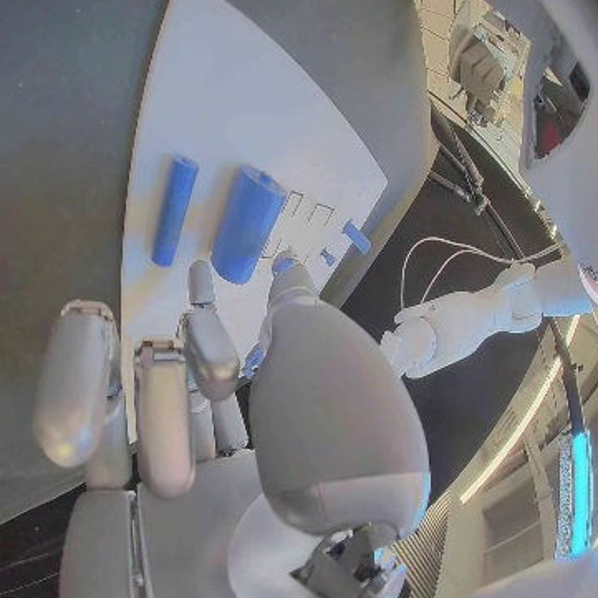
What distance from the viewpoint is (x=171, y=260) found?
0.113 meters

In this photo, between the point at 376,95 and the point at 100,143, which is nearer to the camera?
the point at 100,143

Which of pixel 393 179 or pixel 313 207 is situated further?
pixel 393 179

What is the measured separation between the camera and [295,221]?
0.197 meters

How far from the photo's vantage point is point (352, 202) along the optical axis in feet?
0.988

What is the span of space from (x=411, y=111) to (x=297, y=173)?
0.248 m

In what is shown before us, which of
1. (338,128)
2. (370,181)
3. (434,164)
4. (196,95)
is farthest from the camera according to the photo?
(434,164)

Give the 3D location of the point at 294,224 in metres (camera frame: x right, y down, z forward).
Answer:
(-0.003, -0.053, 0.198)

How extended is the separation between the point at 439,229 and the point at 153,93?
0.856 meters

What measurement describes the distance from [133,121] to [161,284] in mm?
90

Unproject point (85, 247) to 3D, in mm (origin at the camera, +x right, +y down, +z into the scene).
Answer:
(-109, -25, 80)

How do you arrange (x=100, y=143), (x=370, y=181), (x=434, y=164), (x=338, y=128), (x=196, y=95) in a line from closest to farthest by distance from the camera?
(x=100, y=143) → (x=196, y=95) → (x=338, y=128) → (x=370, y=181) → (x=434, y=164)

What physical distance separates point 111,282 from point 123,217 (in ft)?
0.120

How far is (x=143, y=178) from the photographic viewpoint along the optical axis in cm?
8.7

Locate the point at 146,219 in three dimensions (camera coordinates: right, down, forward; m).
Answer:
(-0.081, -0.037, 0.100)

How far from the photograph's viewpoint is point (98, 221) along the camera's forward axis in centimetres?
8.1

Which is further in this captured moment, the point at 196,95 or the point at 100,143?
the point at 196,95

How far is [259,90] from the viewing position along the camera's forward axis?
4.27 inches

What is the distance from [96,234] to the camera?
0.083 meters

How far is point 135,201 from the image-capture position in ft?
0.292

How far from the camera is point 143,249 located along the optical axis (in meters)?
0.109

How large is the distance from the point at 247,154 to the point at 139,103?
0.072 m

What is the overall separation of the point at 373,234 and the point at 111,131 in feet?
1.750
